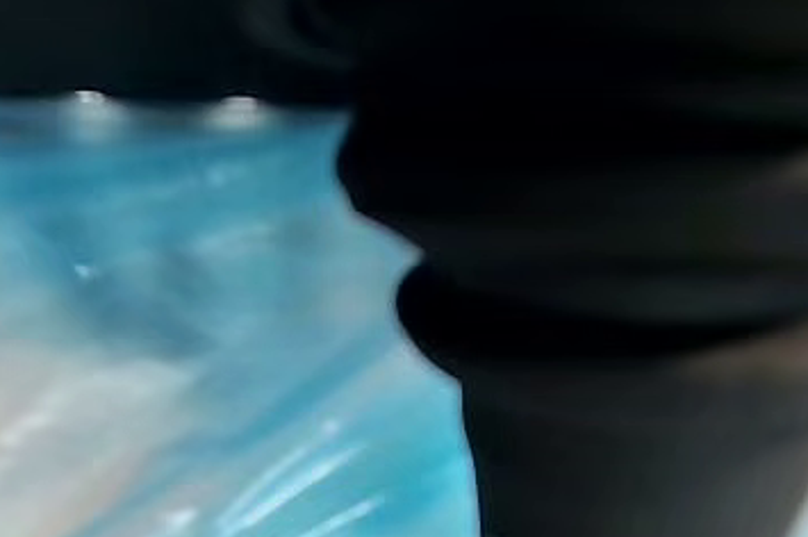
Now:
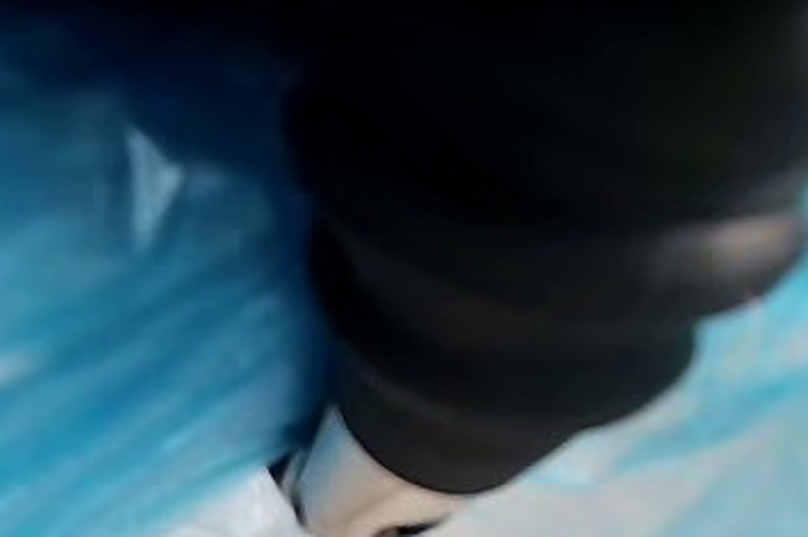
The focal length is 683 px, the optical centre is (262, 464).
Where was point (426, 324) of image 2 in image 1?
on the gripper
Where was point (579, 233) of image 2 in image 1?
on the gripper
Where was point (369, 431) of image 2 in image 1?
on the gripper
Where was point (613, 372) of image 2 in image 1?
on the gripper
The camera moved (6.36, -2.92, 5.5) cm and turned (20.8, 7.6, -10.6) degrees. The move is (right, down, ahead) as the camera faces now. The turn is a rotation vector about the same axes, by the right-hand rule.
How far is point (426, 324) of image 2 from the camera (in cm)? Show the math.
Same point in image 1: it moves with the camera, so can't triangulate
Estimated depth ≈ 7.4 cm
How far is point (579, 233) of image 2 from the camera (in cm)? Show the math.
Same point in image 1: it moves with the camera, so can't triangulate
Estimated depth ≈ 6.0 cm
